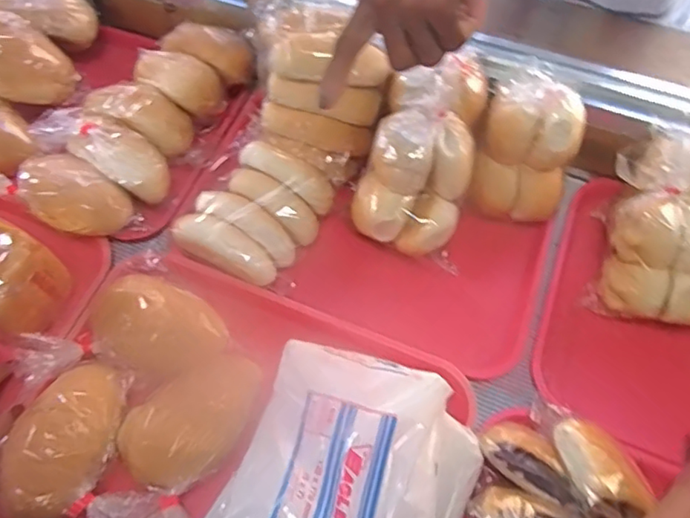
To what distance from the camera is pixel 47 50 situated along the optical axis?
699 mm

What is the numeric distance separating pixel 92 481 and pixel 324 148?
416 mm

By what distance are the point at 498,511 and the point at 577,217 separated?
1.181 feet

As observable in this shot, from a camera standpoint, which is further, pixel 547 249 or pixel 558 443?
pixel 547 249

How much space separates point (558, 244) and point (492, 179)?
0.352ft

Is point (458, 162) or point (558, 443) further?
point (458, 162)

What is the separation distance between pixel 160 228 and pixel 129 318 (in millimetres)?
135

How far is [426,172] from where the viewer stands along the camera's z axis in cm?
60.4

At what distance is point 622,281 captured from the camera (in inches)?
24.21

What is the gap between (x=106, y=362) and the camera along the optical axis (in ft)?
1.866

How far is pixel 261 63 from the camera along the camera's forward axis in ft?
2.173

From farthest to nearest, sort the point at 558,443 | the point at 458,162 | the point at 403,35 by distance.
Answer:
1. the point at 458,162
2. the point at 558,443
3. the point at 403,35

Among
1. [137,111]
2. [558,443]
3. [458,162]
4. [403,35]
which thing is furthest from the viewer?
[137,111]

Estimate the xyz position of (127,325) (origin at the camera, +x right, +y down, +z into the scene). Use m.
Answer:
(-0.214, 0.065, 0.570)

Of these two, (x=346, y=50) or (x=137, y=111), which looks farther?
(x=137, y=111)

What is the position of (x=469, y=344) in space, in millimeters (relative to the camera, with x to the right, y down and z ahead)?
(130, 89, 633)

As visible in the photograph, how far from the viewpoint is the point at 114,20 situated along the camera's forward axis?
82.7 centimetres

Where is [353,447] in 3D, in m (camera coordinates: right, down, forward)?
(0.007, 0.156, 0.498)

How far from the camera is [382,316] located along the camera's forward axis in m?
0.648

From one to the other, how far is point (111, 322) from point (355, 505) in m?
0.297

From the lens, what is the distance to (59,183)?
618 millimetres

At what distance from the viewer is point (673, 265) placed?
0.603 m

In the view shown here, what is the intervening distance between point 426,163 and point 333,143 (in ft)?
0.452
